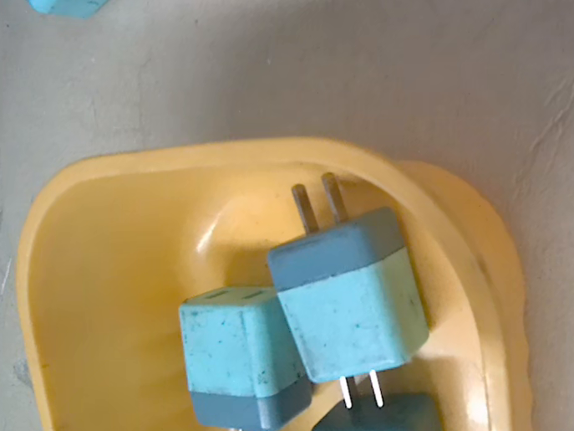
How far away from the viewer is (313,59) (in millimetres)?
209

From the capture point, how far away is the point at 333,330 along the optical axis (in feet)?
0.612

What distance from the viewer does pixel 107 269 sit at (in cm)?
23.6

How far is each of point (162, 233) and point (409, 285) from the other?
0.107m

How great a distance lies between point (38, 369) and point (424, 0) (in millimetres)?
177

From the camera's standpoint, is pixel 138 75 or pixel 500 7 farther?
pixel 138 75

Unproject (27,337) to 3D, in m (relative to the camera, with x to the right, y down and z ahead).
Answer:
(-0.084, 0.040, 0.226)

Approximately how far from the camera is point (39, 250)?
0.218 m

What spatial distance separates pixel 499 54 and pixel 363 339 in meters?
0.095

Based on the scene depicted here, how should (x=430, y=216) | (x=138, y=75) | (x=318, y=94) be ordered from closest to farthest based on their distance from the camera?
(x=430, y=216) → (x=318, y=94) → (x=138, y=75)

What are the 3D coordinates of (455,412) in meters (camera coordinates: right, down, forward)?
(0.062, 0.067, 0.196)

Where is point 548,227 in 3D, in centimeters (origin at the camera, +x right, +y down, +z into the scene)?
(8.3, 0.3, 16.5)

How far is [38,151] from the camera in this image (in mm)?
311

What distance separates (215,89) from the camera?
239 millimetres

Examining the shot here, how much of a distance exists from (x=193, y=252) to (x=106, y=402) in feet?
0.202

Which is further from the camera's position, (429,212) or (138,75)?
(138,75)

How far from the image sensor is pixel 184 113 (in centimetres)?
25.1

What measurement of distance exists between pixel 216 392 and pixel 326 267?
7.4cm

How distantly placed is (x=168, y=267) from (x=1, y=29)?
141 millimetres

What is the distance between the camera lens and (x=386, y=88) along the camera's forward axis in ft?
0.634

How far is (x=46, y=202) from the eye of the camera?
0.206 meters

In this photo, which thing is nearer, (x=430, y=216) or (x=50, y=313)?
(x=430, y=216)

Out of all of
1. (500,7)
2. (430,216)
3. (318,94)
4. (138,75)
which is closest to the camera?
(430,216)
